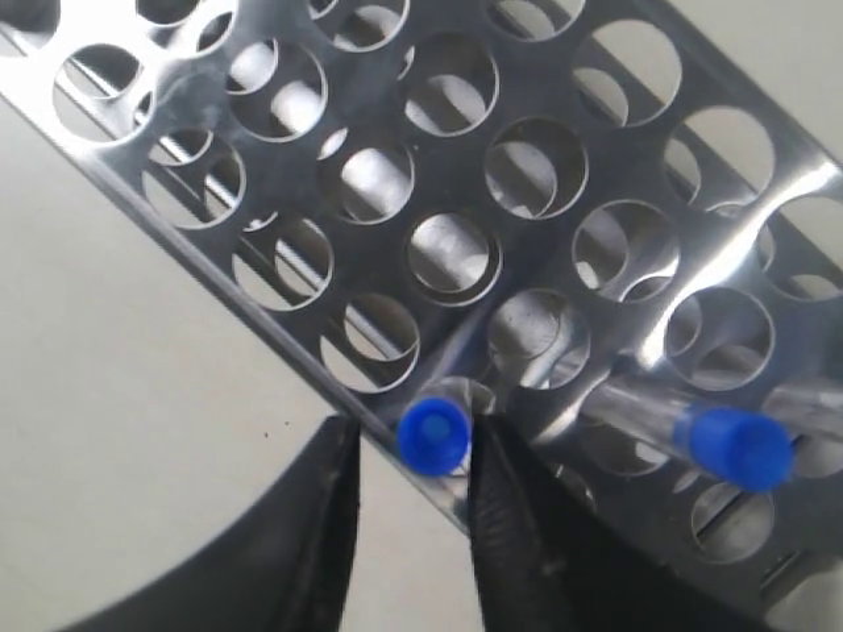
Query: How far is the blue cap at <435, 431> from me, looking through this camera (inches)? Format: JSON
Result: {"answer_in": 4}
